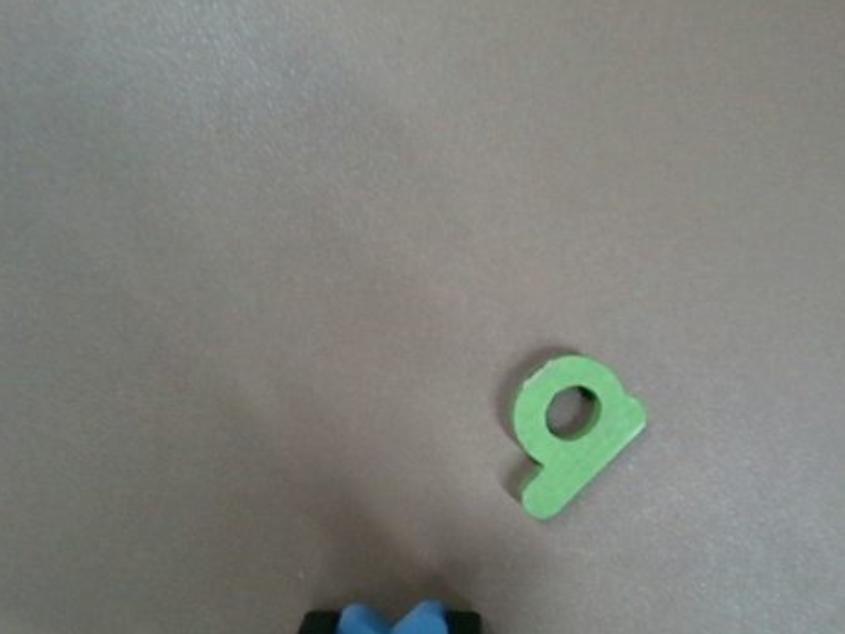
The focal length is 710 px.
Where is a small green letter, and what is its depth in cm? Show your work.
Pixel: (569, 460)
Endpoints: (519, 392), (598, 471)
Apparent size = sqrt((598 - 519)**2 + (471 - 392)**2) = 112 px
Actual size ~ 2.3 cm
Distance = focal length * actual size / apparent size = 710 * 2.3 / 112 = 14.6 cm
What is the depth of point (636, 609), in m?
0.154
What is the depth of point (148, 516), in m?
0.151
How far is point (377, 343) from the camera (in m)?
0.147
